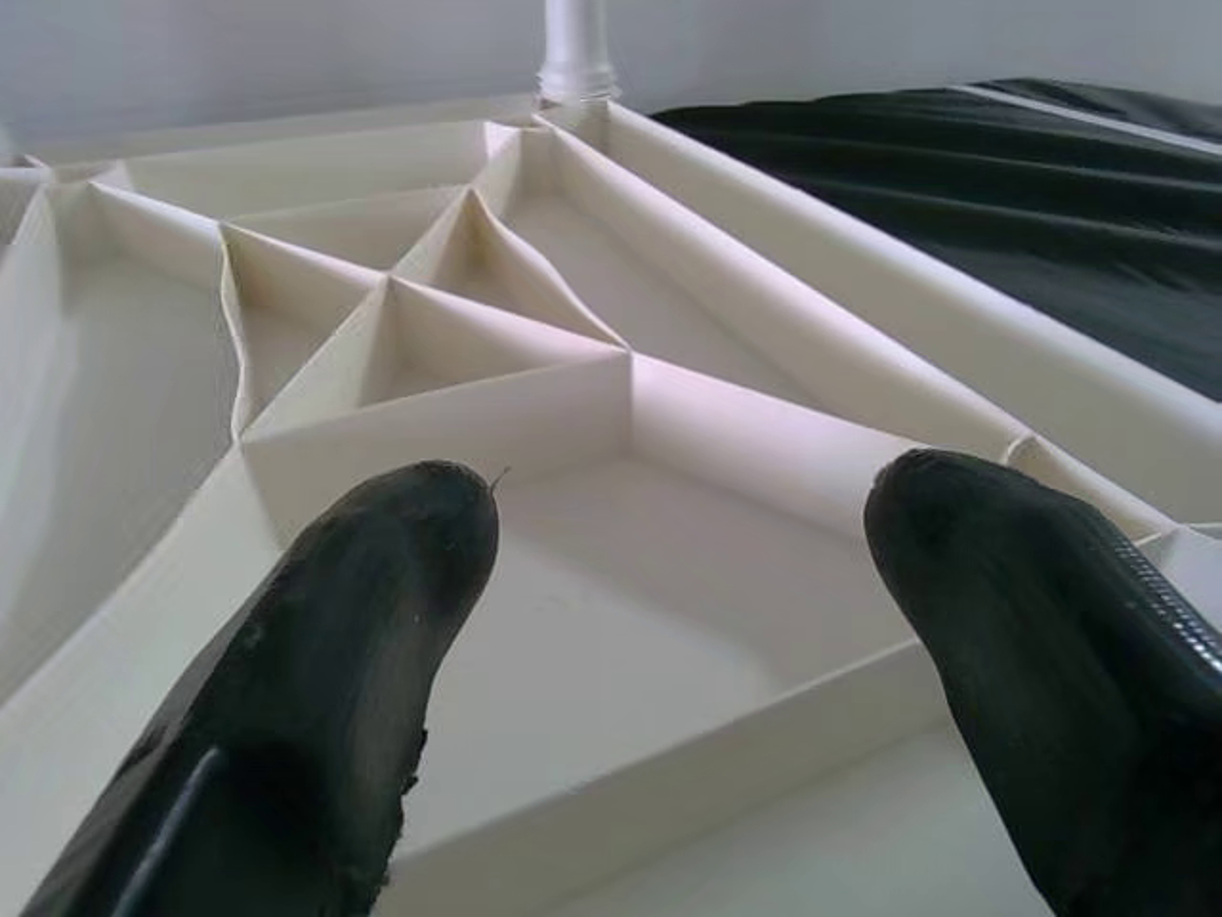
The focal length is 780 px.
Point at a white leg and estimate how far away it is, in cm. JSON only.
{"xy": [579, 75], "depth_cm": 44.7}
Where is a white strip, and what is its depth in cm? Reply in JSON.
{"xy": [974, 90], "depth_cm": 64.7}
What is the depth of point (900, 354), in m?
0.217
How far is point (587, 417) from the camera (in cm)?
21.4
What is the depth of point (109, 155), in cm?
37.8
